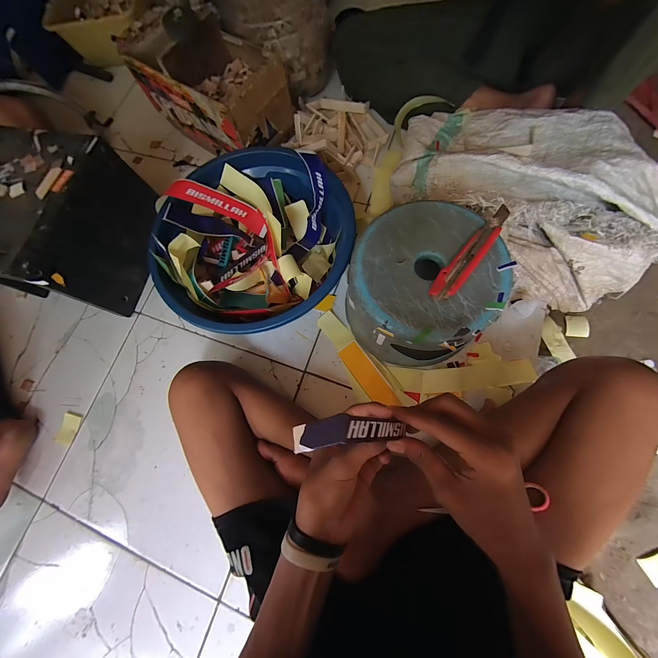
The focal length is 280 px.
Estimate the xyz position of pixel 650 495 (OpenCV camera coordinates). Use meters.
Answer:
(0.590, 0.305, 0.519)

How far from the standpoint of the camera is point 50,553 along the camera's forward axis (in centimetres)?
52.9

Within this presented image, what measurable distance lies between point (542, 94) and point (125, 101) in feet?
3.444

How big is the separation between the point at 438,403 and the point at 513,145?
566mm

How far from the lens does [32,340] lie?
65.0cm

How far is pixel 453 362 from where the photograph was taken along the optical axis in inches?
20.80

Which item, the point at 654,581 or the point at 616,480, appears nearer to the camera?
the point at 616,480

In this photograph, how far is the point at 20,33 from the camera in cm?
76.5

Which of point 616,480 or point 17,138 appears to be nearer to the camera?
point 616,480

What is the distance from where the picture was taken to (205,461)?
0.418 metres

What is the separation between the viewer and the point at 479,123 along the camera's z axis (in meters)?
0.591

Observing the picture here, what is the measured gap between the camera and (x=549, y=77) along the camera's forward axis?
573 mm

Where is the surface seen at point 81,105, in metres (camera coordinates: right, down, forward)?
(-0.656, -0.593, 0.751)

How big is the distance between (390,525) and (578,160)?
2.110ft

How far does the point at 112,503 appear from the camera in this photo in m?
0.536

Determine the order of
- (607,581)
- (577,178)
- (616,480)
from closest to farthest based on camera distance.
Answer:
1. (616,480)
2. (577,178)
3. (607,581)

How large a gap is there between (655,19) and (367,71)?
1.562 feet

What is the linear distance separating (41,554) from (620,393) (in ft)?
3.212

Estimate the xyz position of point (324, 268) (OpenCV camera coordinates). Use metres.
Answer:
(-0.009, -0.115, 0.535)

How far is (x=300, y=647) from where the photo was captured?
0.846ft

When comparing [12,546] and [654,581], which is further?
[12,546]

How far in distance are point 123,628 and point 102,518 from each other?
0.180m

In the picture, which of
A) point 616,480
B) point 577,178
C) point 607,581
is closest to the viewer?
point 616,480
